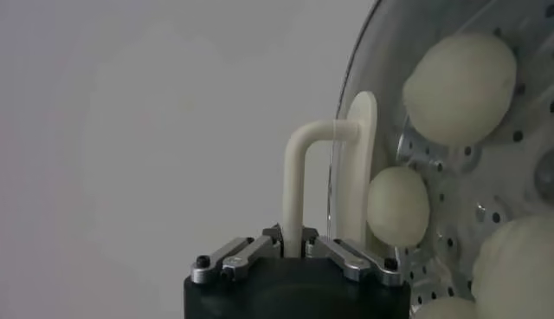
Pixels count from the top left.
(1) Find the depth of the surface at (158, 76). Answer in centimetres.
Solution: 48.1 centimetres.
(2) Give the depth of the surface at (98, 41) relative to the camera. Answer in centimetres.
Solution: 46.4 centimetres.
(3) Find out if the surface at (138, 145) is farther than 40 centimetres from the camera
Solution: Yes.
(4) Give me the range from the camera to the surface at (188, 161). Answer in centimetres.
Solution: 51.8 centimetres.
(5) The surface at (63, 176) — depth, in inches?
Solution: 20.2 inches.
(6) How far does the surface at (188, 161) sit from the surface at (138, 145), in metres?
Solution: 0.092 metres.
